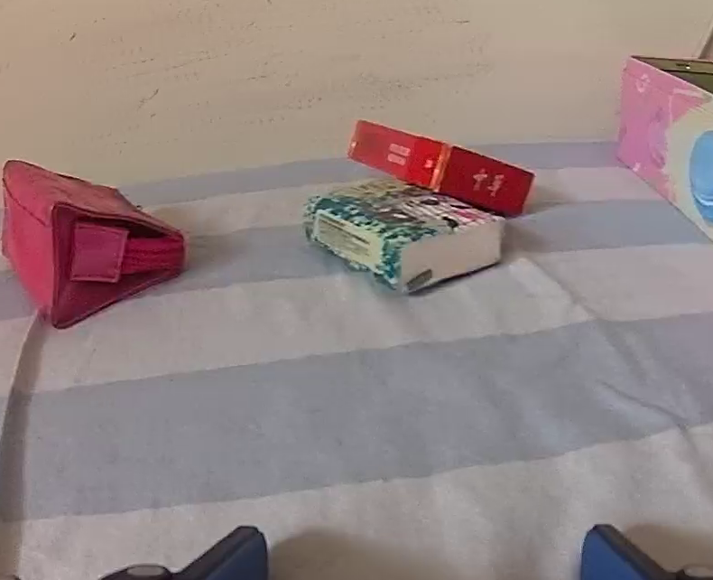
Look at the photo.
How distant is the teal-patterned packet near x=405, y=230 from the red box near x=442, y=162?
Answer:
About 5.4cm
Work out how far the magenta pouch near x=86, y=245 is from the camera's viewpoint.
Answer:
About 26.9cm
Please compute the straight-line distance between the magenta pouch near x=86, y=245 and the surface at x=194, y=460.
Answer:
About 12.4cm
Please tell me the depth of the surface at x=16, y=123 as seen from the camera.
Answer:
About 40.0cm
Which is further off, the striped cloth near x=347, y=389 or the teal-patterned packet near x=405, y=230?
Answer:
The teal-patterned packet
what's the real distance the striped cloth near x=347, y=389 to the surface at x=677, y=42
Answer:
About 39.4cm
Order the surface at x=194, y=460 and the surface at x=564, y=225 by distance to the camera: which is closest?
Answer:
The surface at x=194, y=460
